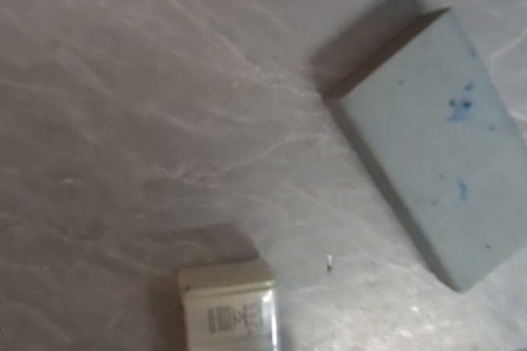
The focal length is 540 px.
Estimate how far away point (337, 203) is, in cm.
10.7
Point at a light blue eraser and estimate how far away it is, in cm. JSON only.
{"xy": [430, 128], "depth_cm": 9.6}
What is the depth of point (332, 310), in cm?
11.2
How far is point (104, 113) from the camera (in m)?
0.098
